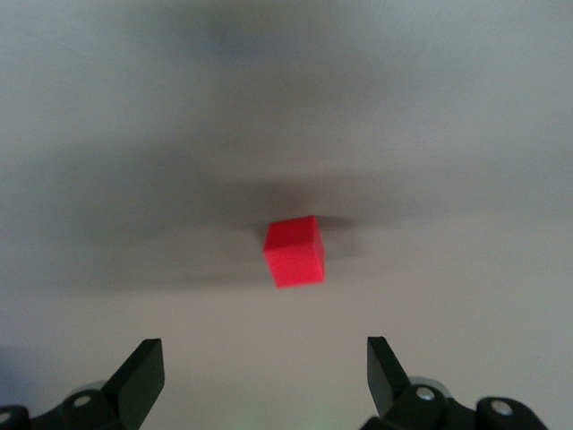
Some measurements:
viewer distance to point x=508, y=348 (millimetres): 311
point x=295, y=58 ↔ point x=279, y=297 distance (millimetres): 194
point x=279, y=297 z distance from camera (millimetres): 306
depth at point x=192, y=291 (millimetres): 313
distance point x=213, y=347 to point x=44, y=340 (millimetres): 193
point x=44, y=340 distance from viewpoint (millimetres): 376
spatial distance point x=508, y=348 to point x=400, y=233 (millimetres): 166
